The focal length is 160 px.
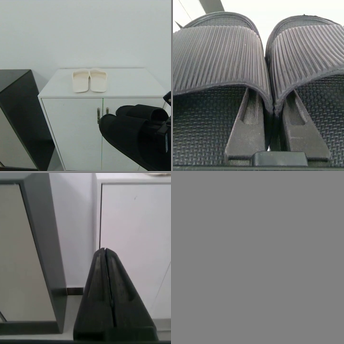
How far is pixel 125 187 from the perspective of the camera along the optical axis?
0.362 metres

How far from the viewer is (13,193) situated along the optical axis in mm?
381

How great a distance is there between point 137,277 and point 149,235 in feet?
0.600

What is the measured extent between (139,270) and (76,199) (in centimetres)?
38.9

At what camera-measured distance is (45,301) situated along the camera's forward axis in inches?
26.30

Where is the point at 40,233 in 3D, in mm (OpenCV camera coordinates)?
(-141, -78, 502)

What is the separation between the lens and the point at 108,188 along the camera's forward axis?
36.5 cm

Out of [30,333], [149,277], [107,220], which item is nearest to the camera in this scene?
[107,220]

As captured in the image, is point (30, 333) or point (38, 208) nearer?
point (38, 208)

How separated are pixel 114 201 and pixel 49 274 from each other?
1.195ft

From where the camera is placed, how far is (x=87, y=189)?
638 mm

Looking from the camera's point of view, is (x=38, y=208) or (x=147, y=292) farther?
(x=147, y=292)

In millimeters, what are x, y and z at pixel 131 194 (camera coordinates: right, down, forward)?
(112, -154, 372)

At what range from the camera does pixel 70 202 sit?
67.1 cm

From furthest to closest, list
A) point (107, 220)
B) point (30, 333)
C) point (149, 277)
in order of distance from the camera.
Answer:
point (30, 333) → point (149, 277) → point (107, 220)

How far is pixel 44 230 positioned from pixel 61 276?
0.363m

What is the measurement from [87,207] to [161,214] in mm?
354

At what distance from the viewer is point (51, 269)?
0.646 meters

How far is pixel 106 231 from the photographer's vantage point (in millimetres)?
444

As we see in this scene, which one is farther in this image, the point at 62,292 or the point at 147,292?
the point at 62,292

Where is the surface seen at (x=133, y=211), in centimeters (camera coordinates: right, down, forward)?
(12.4, -12.1, 40.1)

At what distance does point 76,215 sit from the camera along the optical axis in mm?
706

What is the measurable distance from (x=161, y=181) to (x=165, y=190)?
0.077 feet
